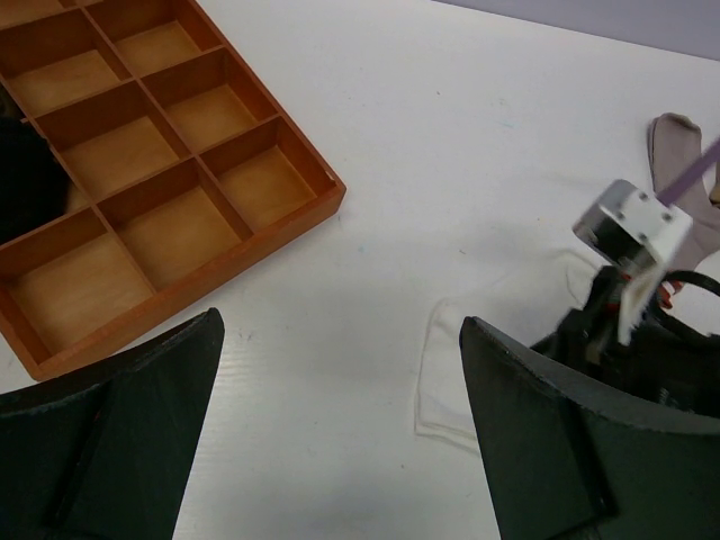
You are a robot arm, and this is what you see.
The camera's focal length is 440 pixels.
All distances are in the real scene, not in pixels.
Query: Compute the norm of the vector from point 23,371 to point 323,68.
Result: About 0.387 m apart.
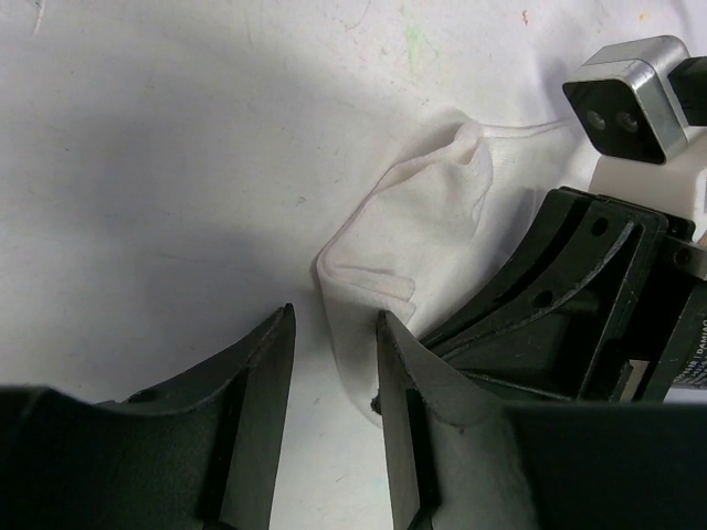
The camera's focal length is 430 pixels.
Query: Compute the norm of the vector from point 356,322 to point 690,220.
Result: About 0.128 m apart.
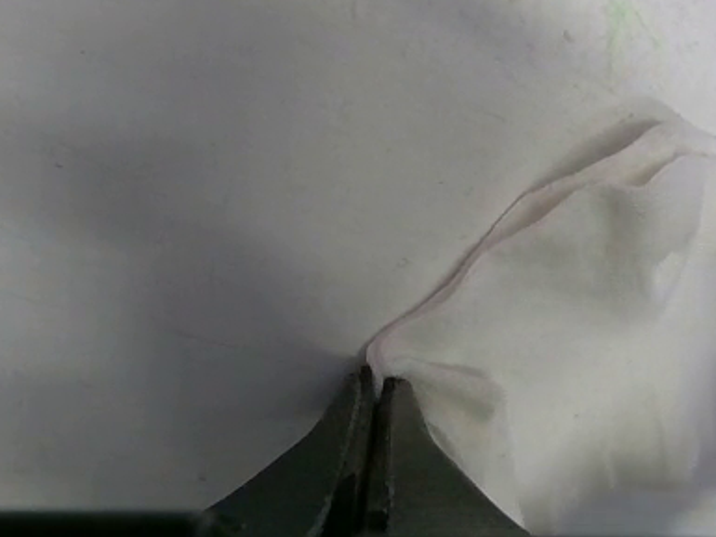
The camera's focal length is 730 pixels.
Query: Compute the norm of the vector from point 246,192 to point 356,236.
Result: About 0.024 m apart.
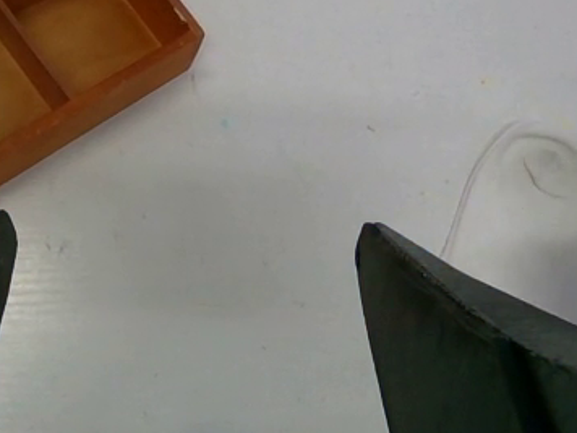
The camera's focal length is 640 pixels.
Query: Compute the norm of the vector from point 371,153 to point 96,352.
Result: About 0.219 m apart.
